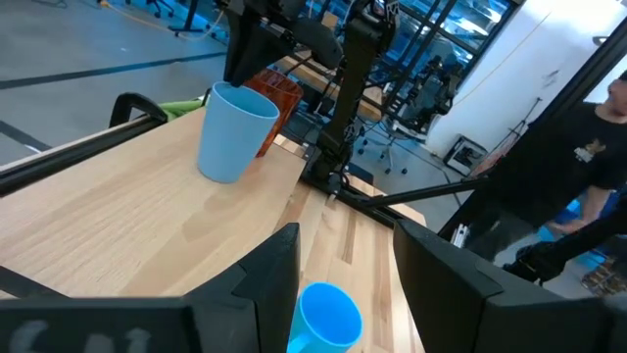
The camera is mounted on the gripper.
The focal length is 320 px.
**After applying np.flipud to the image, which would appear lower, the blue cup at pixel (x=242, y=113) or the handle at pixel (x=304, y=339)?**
The blue cup

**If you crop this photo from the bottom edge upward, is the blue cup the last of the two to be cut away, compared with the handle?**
Yes

